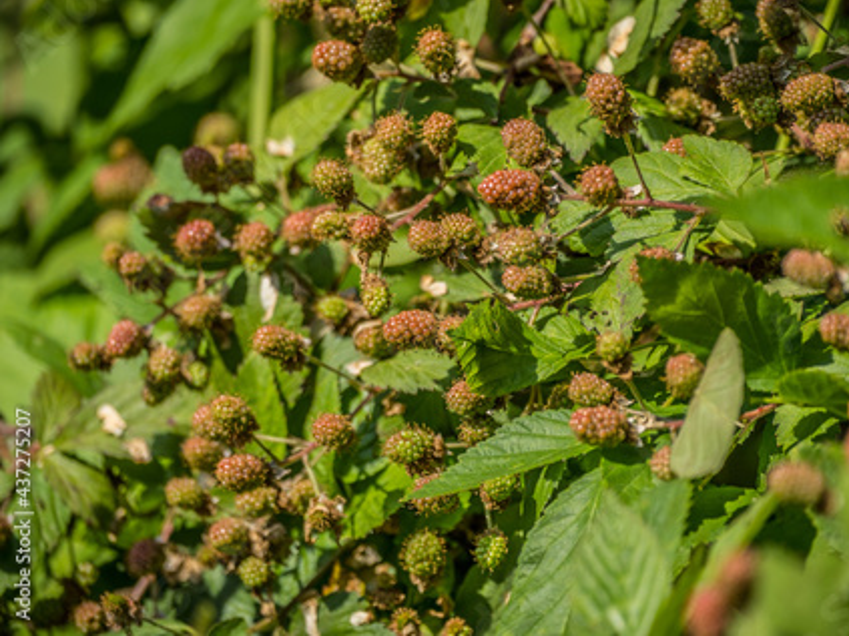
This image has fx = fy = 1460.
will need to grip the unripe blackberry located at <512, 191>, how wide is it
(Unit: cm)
I'd estimate 1.0 centimetres.
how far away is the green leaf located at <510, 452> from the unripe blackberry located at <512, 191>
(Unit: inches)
Roughly 2.7 inches.
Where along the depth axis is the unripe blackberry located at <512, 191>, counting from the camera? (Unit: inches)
The depth is 15.3 inches.
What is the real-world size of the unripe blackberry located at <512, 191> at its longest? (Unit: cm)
Roughly 1.7 centimetres.
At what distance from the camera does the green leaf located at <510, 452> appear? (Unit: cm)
Somewhere near 38.0 centimetres.
